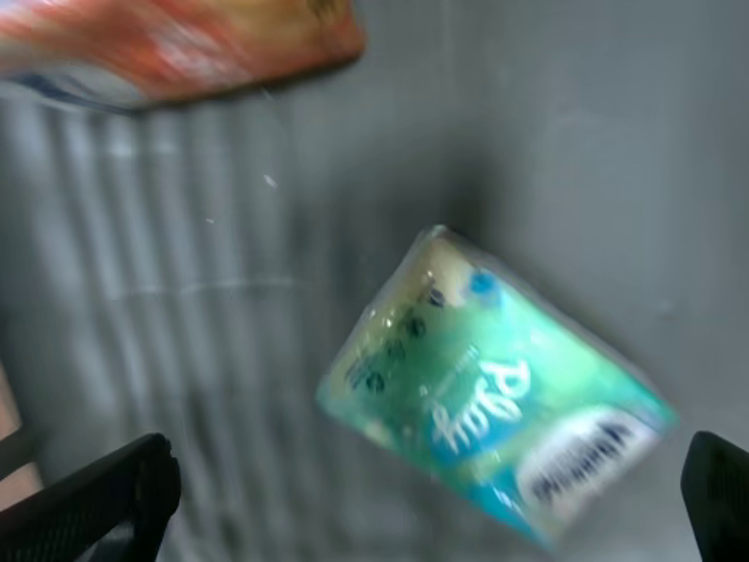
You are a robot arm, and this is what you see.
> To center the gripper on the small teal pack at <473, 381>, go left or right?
Right.
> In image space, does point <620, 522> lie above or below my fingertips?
Below.
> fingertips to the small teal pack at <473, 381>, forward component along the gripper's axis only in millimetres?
Approximately 31 mm.
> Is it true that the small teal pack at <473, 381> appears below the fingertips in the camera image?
No.
